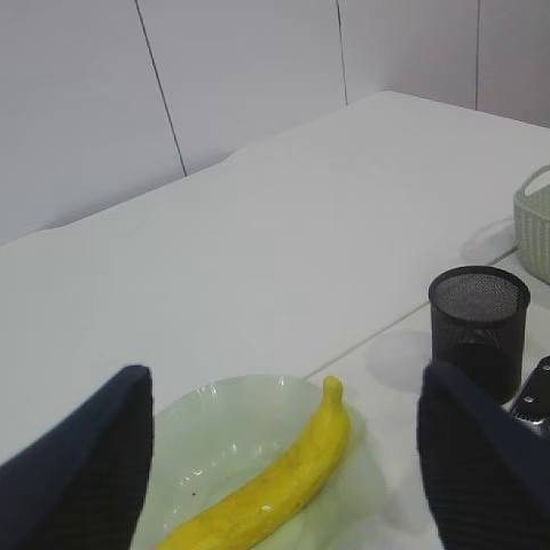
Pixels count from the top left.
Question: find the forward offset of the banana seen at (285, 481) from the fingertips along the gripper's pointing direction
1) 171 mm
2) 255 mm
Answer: 2

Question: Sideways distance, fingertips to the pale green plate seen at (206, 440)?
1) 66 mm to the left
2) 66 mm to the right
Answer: 1

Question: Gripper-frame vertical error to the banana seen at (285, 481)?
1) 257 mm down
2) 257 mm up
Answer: 1

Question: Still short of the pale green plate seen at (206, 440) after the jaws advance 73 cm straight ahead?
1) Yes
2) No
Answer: 2

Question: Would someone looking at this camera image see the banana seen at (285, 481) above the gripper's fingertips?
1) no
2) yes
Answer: 1

